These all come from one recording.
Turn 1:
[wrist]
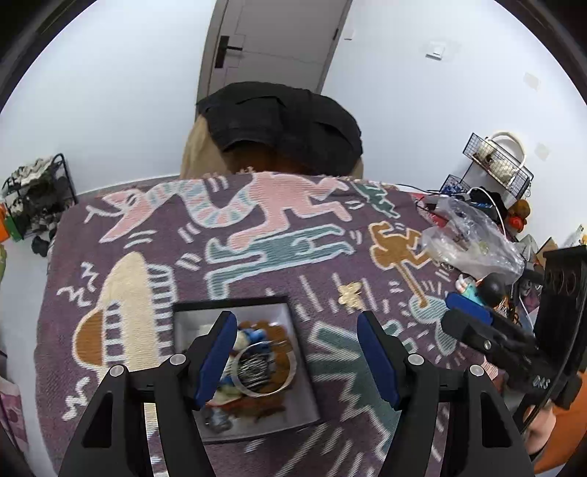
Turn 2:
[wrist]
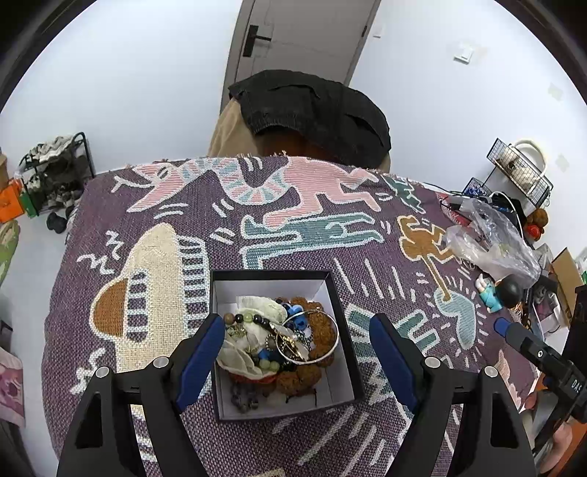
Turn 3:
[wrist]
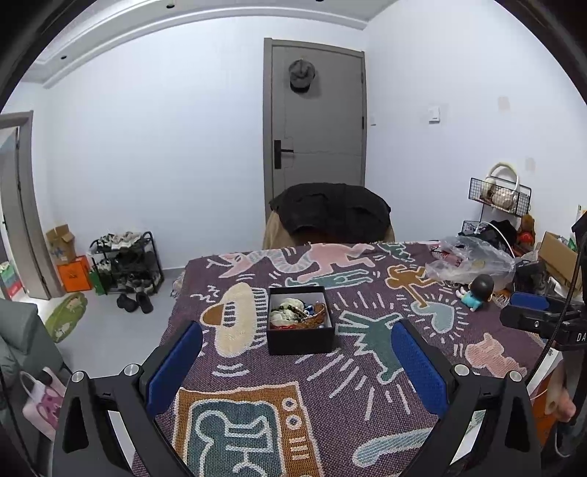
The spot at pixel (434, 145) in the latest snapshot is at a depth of 101.5 cm.
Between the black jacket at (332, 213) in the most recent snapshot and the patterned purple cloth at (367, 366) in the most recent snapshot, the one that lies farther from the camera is the black jacket.
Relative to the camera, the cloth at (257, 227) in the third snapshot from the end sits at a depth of 33.6 cm.
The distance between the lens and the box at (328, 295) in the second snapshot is 19.4 cm.
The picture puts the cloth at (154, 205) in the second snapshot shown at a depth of 27.3 cm.
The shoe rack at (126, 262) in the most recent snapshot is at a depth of 152.5 cm.
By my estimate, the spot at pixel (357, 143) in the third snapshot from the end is 60.4 cm from the camera.
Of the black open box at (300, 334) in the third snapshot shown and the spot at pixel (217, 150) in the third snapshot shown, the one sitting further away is the spot at pixel (217, 150) in the third snapshot shown.
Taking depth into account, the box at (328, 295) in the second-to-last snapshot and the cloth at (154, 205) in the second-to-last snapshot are 26.7 cm apart.
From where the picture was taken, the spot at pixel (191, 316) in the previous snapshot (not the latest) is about 19.9 cm away.
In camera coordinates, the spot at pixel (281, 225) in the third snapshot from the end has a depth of 35.3 cm.
